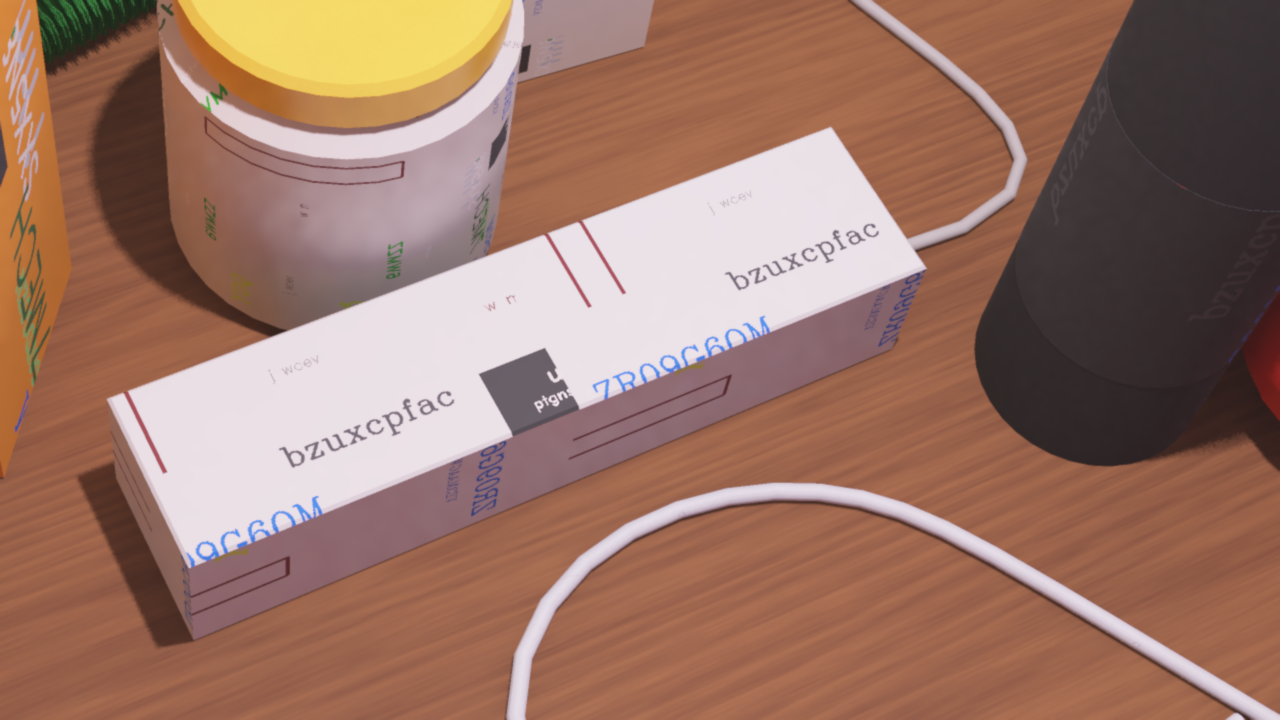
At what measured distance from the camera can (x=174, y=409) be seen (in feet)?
1.747

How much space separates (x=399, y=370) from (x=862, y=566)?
0.124 meters

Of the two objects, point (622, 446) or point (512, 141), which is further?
point (512, 141)

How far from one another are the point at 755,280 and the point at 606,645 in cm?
9.4

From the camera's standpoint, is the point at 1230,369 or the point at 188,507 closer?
the point at 188,507

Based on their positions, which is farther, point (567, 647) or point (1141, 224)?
point (567, 647)

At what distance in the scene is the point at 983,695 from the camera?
567 millimetres

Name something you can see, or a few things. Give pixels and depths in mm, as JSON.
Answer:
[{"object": "box", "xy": [507, 378], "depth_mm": 548}]

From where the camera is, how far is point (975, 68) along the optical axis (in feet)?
2.180

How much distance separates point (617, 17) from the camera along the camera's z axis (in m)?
0.635

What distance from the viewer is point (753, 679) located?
0.561m

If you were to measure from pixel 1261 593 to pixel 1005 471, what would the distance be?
69mm

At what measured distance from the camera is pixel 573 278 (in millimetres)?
564

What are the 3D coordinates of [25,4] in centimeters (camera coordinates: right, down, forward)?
(-12.7, -7.4, 49.5)

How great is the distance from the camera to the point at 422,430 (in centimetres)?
53.8

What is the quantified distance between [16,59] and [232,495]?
104 millimetres

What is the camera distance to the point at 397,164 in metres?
0.529

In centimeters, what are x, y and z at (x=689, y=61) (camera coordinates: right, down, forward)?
(1.4, -8.2, 65.2)
